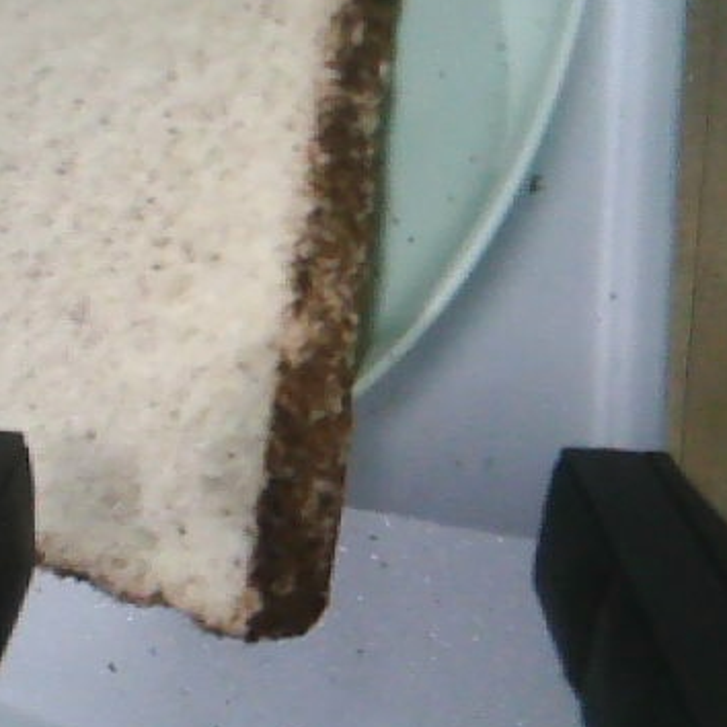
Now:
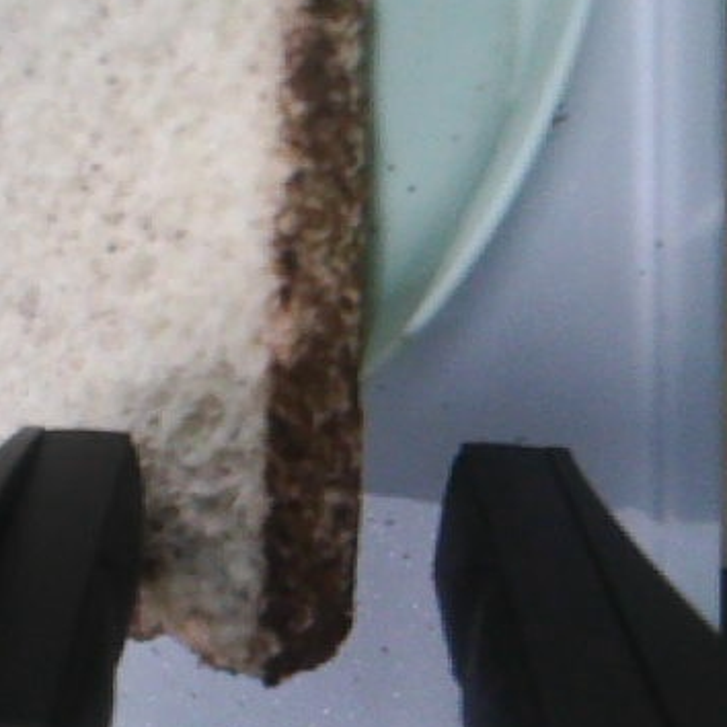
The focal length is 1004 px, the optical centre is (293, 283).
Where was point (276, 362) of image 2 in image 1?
[284, 362]
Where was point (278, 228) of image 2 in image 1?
[297, 253]
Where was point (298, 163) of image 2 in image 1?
[319, 202]
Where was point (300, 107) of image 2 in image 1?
[325, 158]
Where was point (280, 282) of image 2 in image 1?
[294, 297]
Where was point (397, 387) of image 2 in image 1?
[388, 411]
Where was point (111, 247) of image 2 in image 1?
[156, 266]
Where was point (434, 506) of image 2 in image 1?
[413, 521]
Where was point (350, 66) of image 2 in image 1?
[368, 131]
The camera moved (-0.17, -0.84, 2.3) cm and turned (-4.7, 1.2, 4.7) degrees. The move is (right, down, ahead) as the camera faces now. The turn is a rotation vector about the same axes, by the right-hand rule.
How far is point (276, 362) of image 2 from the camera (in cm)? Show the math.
Match in image 1: (284, 362)
Lens distortion: small
With the camera's turn undone = (284, 362) rotated by (4.7, -1.2, -4.7) degrees = (266, 281)
Disparity in y = 281 - 362 = -81 px
Pixels from centre = 281 - 283 = -2 px
Depth = (focal length * move down - pixels from centre * move ahead) / disparity = (1004 * (-0.84) - (-2) * 2.3) / (-81) = (-843.36 - (-4.6)) / (-81) = -838.76 / (-81) = 10.4 cm
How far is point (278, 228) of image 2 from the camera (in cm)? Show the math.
Match in image 1: (297, 253)
Lens distortion: small
With the camera's turn undone = (297, 253) rotated by (4.7, -1.2, -4.7) degrees = (270, 171)
Disparity in y = 171 - 228 = -57 px
Pixels from centre = 171 - 283 = -112 px
Depth = (focal length * move down - pixels from centre * move ahead) / disparity = (1004 * (-0.84) - (-112) * 2.3) / (-57) = (-843.36 - (-257.6)) / (-57) = -585.76 / (-57) = 10.3 cm
